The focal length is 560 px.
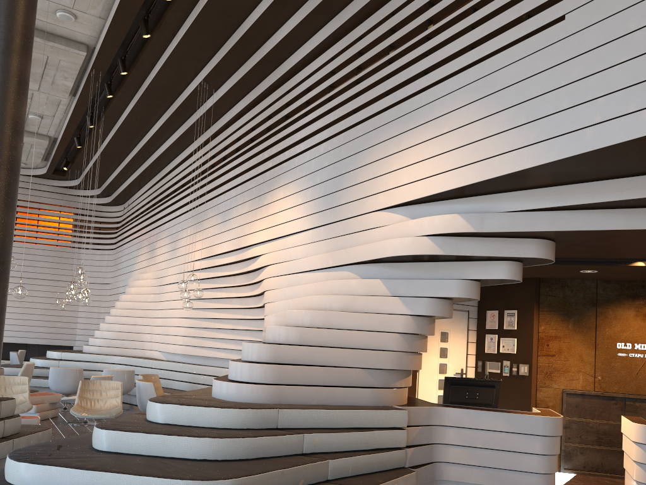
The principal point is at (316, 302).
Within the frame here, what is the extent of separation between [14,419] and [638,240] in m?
6.15

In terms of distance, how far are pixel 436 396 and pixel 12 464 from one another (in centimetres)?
550

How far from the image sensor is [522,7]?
438 cm

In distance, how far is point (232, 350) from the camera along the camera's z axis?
1004 centimetres

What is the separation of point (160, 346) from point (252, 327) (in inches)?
135

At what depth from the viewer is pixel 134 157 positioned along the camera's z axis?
13241mm

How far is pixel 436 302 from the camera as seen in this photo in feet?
17.7

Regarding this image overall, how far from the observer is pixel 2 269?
5.45 meters

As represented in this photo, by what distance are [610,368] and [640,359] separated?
14.9 inches

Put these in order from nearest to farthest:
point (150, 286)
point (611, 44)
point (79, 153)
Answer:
point (611, 44) < point (150, 286) < point (79, 153)

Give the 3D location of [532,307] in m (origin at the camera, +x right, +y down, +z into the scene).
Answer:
(2.89, 0.06, 7.47)

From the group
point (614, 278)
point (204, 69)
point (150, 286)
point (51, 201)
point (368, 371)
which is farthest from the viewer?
point (51, 201)

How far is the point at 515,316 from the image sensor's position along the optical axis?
765cm

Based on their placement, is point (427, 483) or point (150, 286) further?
point (150, 286)

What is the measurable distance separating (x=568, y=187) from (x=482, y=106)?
3.18 ft

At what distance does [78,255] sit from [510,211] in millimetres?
15433

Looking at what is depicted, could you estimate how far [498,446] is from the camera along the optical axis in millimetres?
5389

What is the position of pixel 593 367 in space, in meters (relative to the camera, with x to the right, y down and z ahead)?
(3.61, 0.85, 7.25)

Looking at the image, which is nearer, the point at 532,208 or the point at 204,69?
the point at 532,208

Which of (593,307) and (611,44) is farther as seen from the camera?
(593,307)

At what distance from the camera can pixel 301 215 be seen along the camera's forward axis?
23.4 feet

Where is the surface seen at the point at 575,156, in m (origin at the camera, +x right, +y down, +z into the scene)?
(1.81, -1.03, 3.90)

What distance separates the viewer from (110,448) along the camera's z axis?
4170 mm
